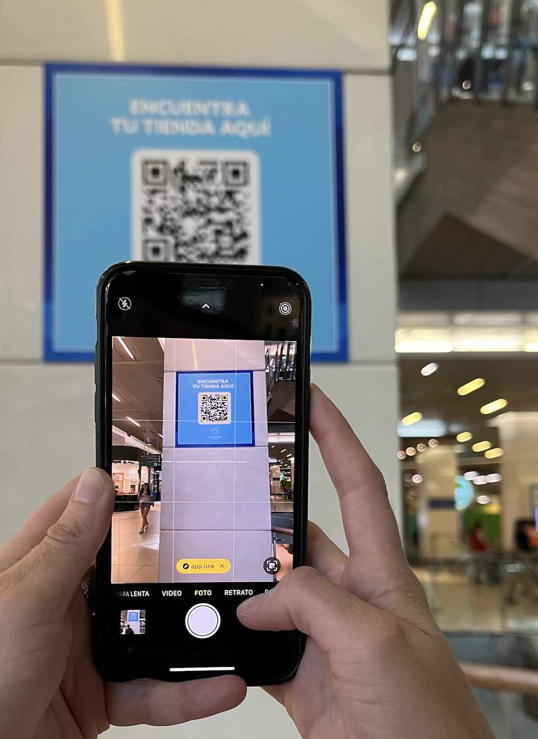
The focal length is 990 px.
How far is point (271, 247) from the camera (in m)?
0.500
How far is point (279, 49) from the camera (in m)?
0.511
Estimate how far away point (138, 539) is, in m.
0.349
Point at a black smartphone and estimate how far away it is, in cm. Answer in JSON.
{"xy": [199, 465], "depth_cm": 35.2}
